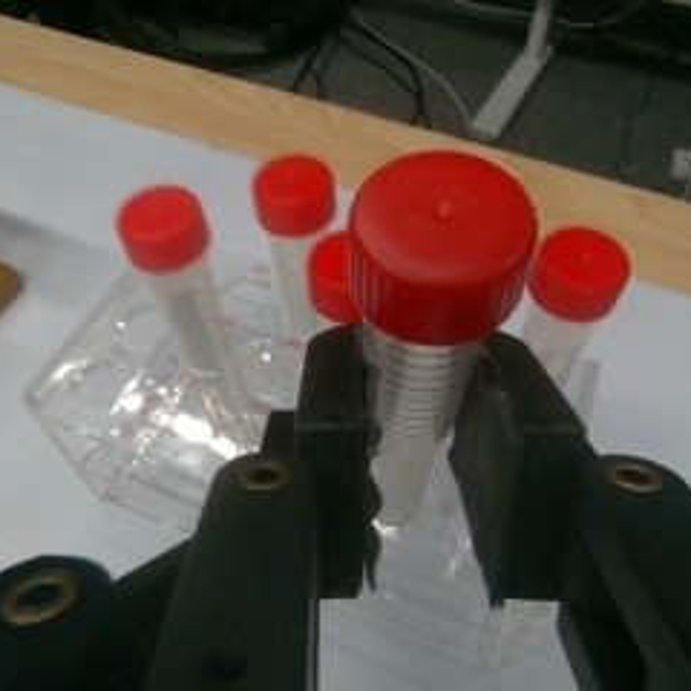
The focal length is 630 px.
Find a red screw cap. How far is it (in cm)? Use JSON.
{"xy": [162, 223], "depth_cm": 14.6}
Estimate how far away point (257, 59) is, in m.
1.545
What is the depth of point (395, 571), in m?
0.222
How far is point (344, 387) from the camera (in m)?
0.083
